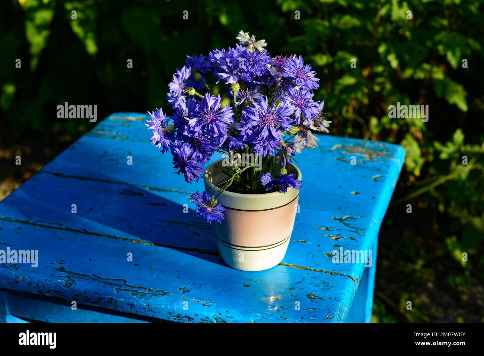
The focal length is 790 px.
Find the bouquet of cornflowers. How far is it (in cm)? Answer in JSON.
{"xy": [239, 121], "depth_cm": 72.5}
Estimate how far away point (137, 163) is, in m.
1.020
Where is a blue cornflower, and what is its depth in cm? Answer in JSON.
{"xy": [265, 125], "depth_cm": 68.7}
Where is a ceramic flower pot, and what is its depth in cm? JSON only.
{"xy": [252, 223], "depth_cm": 74.4}
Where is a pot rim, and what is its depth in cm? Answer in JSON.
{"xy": [245, 194], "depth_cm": 72.9}
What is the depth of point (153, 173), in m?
0.984
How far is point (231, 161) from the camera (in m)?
0.731
